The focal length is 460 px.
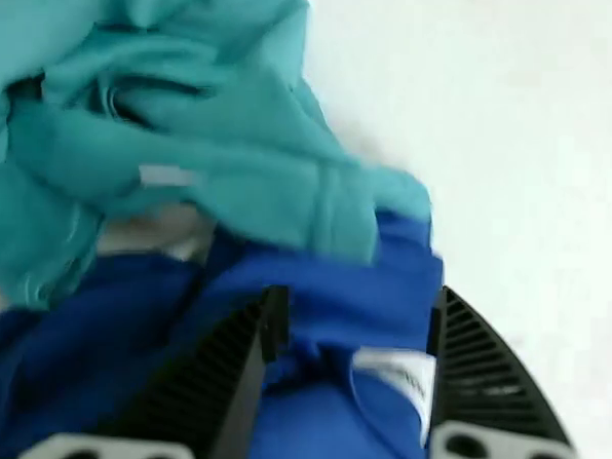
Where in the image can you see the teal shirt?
(189, 143)

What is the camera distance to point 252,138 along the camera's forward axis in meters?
0.181

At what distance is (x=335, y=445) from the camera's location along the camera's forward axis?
16.3 cm

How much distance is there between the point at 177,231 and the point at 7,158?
7.7cm

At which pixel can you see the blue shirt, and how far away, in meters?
(321, 298), 0.179 meters

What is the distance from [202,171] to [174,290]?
0.056 m

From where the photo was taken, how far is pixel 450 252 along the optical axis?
209mm

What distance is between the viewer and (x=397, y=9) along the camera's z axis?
0.714 ft

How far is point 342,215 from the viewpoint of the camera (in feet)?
0.568

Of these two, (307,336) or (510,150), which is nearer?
(307,336)

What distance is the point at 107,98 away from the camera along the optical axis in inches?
7.78

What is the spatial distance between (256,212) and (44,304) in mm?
107

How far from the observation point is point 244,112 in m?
0.183

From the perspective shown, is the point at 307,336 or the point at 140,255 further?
the point at 140,255

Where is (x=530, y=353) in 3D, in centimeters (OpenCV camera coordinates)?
(9.9, 5.5, 20.4)

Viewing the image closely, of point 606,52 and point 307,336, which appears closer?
point 307,336

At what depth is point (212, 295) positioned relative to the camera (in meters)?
0.187

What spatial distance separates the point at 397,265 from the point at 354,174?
4.4 centimetres

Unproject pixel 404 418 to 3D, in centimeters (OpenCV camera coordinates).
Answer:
(3.6, 6.8, 16.7)
